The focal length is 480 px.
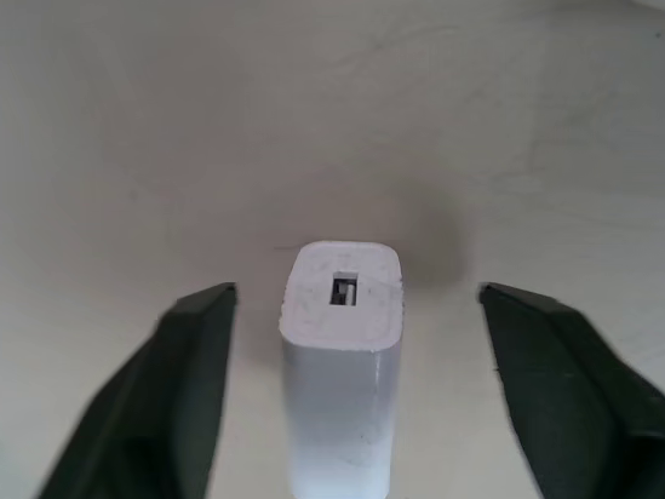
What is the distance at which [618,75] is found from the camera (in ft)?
0.30

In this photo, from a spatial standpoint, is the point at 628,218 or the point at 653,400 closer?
the point at 653,400

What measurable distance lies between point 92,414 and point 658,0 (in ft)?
0.37

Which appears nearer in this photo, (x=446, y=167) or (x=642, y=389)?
(x=642, y=389)

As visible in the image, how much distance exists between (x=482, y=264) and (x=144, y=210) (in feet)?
0.27

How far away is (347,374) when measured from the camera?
0.292 ft

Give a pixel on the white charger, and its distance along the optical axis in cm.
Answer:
(342, 370), 8.9 cm

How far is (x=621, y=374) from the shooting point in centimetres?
6.8

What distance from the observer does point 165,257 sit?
11.8cm

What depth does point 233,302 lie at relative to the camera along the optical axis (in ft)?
0.35

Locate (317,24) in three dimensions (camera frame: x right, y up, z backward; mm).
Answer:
(-3, 42, -90)

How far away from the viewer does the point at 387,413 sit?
95 millimetres

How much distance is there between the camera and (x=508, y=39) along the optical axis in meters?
0.09

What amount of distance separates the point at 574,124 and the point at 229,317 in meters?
0.08

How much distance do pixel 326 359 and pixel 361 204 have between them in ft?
0.12

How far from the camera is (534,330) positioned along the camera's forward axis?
0.274ft

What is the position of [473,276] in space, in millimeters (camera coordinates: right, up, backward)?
(33, -7, -115)

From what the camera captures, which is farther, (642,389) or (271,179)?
(271,179)
